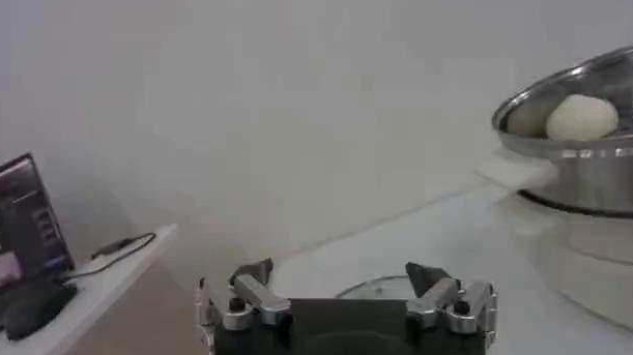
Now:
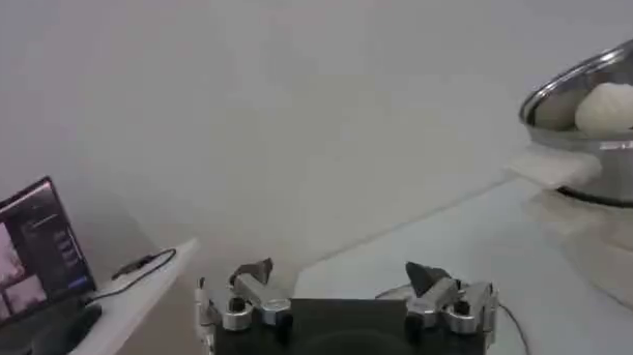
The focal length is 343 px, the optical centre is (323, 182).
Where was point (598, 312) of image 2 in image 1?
[552, 311]
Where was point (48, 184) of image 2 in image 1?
[28, 161]
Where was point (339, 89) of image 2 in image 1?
[326, 84]
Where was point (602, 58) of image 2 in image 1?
[573, 71]
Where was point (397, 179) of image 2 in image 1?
[378, 176]
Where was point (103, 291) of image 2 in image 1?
[80, 270]
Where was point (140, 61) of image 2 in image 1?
[129, 43]
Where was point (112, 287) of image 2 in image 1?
[90, 267]
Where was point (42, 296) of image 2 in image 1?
[18, 273]
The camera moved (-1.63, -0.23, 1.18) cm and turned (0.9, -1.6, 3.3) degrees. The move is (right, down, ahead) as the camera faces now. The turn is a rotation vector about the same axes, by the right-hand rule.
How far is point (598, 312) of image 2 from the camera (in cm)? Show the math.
Match in image 1: (552, 311)
Lens distortion: small
With the camera's turn undone = (552, 311) rotated by (-0.9, 1.6, -3.3) degrees = (575, 306)
Shift in x = 575 - 598 = -23 px
Pixels from centre = 575 - 323 = 252 px
Depth = (focal length * move right - pixels from centre * move ahead) / shift = (343 * (-1.63) - 252 * 1.18) / (-23) = (-559.09 - 297.36) / (-23) = -856.45 / (-23) = 37.2 cm
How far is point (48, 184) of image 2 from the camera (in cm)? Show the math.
Match in image 1: (28, 161)
Lens distortion: small
With the camera's turn undone = (28, 161) rotated by (-0.9, 1.6, -3.3) degrees = (44, 183)
Shift in x = 44 - 48 = -4 px, too small to triangulate
Depth by eye: about 68.5 cm
